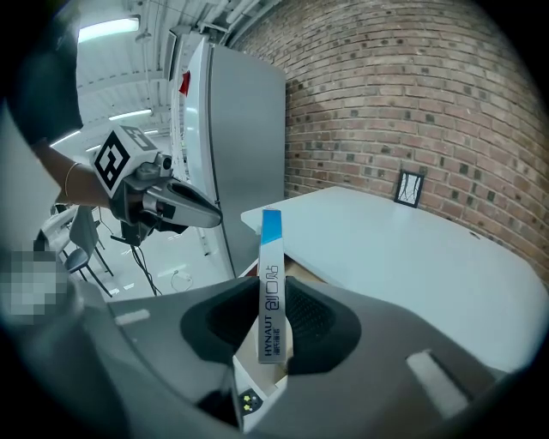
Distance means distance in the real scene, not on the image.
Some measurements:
need distance the spot at (259, 133) to the spot at (245, 219)

0.577 m

Can you tell me whether the spot at (367, 202) or the spot at (201, 253) is closer to the camera?

the spot at (367, 202)

What's the distance from my viewpoint to the box @ (269, 243)?

0.124 m

What depth does the camera see the spot at (270, 321) at?

0.094 m

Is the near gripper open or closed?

The near gripper is closed on an item.

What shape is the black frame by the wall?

Rectangular

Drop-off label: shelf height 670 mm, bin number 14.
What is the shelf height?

The shelf height is 670 mm.

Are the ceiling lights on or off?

The ceiling lights are on.

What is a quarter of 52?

It is 13.

